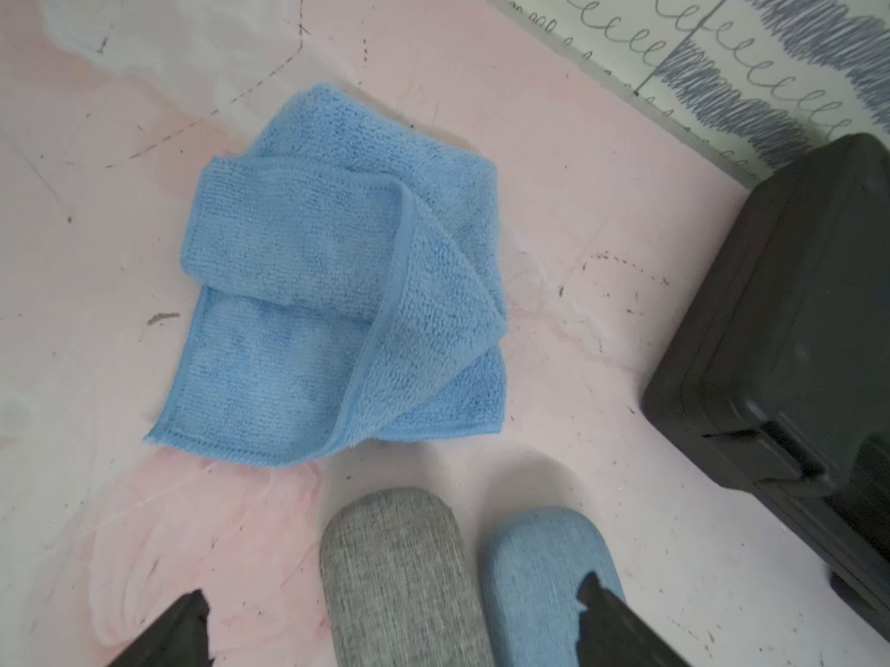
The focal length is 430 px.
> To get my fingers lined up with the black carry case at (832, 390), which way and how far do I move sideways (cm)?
Right by 20.0 cm.
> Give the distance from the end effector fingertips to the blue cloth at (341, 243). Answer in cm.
About 13.7 cm.
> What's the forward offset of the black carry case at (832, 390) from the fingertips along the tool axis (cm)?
About 11.0 cm.
